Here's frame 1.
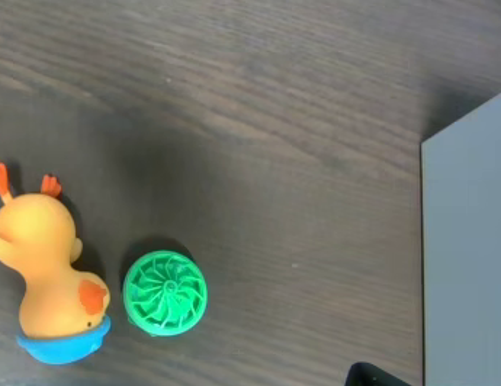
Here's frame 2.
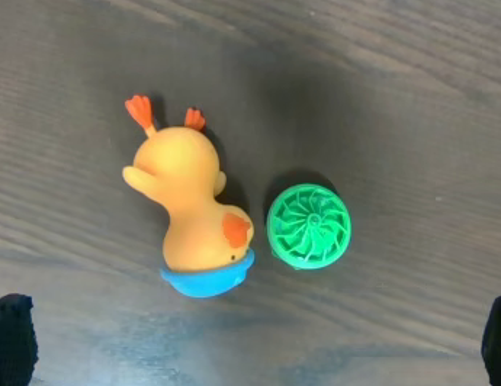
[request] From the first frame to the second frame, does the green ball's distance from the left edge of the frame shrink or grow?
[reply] grow
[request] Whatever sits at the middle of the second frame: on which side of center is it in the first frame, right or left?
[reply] left
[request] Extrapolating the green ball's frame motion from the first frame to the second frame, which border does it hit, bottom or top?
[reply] top
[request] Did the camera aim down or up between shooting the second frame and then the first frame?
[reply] up
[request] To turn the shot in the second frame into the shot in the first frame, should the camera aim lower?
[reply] no
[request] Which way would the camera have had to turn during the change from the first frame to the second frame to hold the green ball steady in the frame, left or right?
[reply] right
